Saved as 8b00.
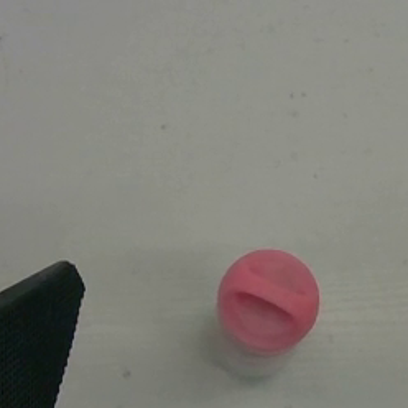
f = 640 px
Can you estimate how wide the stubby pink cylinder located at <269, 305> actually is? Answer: about 0.040 m
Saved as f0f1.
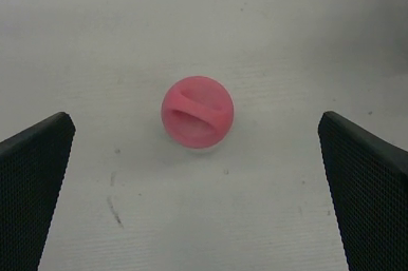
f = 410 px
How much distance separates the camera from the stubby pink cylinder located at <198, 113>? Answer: about 0.220 m
